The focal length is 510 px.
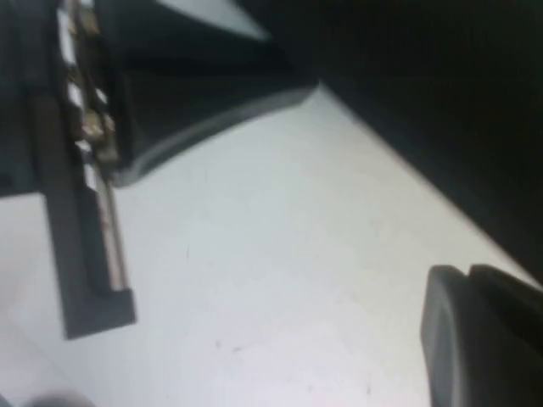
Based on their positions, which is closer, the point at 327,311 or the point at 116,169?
the point at 116,169

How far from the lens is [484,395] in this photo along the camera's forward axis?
6.8cm

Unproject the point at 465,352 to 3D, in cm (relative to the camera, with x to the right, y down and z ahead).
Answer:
(3.1, 2.2, 8.1)

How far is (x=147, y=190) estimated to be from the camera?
0.264m

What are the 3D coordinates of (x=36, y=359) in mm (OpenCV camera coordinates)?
(-171, 107, 380)

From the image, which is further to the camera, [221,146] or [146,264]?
[146,264]

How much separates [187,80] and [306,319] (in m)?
0.125

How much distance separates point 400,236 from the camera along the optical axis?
0.199 m

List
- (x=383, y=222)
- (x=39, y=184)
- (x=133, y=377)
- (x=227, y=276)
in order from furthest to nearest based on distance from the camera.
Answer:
(x=133, y=377) > (x=227, y=276) > (x=383, y=222) > (x=39, y=184)

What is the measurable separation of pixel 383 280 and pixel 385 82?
0.083 m

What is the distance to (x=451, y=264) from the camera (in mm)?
192

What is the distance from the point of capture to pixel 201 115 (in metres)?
0.162

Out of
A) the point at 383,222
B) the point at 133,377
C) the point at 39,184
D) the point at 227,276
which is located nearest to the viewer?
the point at 39,184

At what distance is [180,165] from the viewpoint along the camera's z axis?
24.7 cm

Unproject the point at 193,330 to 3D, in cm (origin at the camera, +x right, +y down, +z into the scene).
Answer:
(-4.1, 6.2, 27.8)

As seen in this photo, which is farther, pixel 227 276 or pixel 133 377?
pixel 133 377

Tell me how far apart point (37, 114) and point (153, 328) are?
0.587ft

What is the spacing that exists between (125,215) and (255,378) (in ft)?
0.363

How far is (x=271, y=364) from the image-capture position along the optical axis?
10.12 inches

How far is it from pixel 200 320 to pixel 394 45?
17.4 centimetres

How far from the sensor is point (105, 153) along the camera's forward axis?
0.152m

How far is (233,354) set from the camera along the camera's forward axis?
269 millimetres

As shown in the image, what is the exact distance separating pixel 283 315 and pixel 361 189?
0.077m
